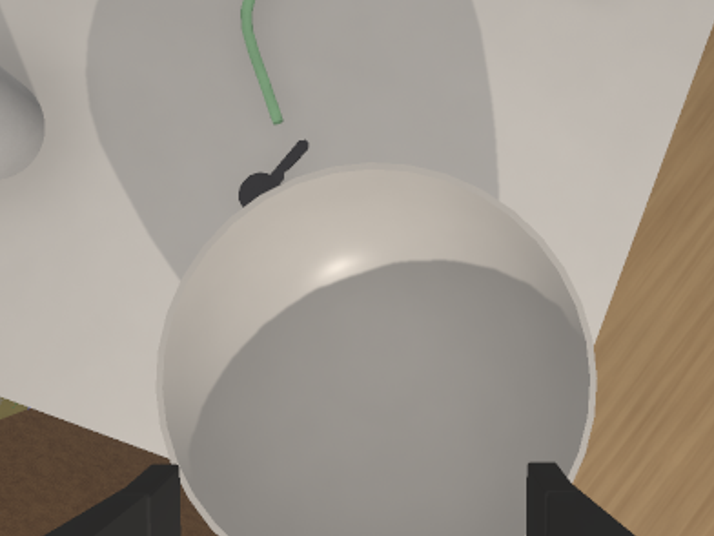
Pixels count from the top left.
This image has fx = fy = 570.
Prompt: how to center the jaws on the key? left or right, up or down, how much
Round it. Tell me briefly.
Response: About 0.06 metres left and 0.10 metres up.

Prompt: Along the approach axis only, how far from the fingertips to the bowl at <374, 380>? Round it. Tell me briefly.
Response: The bowl is 0.20 metres ahead.

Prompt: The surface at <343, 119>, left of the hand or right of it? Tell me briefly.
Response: My answer: left.

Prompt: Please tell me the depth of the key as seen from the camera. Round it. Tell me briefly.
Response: 0.33 metres.

